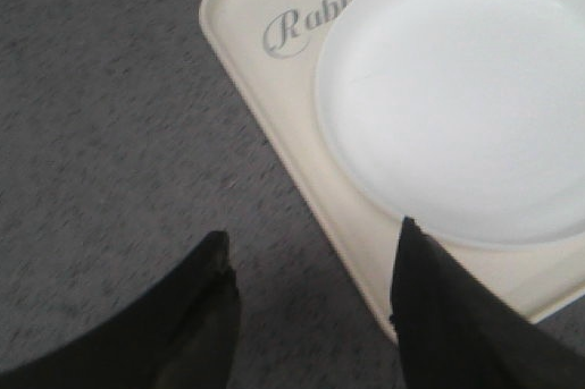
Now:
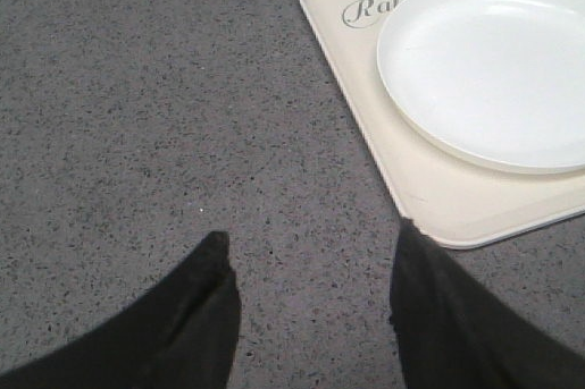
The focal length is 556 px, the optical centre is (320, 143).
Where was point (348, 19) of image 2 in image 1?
[271, 47]
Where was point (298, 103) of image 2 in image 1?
[234, 179]
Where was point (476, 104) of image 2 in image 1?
[447, 146]
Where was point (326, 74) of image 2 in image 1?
[260, 131]
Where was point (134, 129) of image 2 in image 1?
[35, 261]
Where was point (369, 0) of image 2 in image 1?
[293, 13]
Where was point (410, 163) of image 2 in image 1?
[383, 245]
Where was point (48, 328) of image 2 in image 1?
out of view
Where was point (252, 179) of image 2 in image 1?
hidden
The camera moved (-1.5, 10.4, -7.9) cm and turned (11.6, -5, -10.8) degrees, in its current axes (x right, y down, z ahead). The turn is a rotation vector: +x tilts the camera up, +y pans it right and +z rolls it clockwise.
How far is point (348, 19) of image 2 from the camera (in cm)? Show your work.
Match in image 1: (271, 47)
Lens distortion: small
Without the rotation = (271, 47) rotated by (-11.6, 5, 10.8) degrees = (328, 157)
Parallax in y = 157 − 19 = 138 px
Pixels from centre = 157 − 143 = 14 px
Depth = (focal length × move down − pixels from centre × move ahead) / parallax = (556 × 10.4 − 14 × (-7.9)) / 138 = (5782.4 − (-110.6)) / 138 = 5893 / 138 = 42.7 cm
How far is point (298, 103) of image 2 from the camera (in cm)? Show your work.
Match in image 1: (234, 179)
Lens distortion: small
Without the rotation = (234, 179) rotated by (-11.6, 5, 10.8) degrees = (265, 281)
Parallax in y = 281 − 103 = 178 px
Pixels from centre = 281 − 143 = 138 px
Depth = (focal length × move down − pixels from centre × move ahead) / parallax = (556 × 10.4 − 138 × (-7.9)) / 178 = (5782.4 − (-1090.2)) / 178 = 6872.6 / 178 = 38.6 cm
